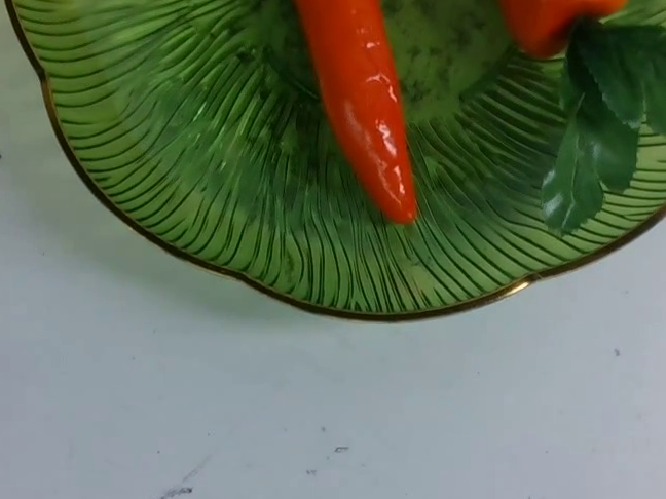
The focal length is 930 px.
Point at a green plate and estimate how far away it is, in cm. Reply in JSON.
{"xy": [160, 39], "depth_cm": 33.7}
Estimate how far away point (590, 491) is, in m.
0.325
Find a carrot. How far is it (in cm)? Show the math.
Location: (347, 62)
Opposite edges: (320, 97), (397, 82)
Span in the image = √((397 − 320)² + (97 − 82)²) = 78 px
Physical span ≈ 2.6 cm
Depth = focal length × physical span ÷ span in the image = 930 × 2.6 ÷ 78 = 31.0 cm
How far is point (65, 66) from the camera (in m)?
0.316
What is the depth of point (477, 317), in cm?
33.1
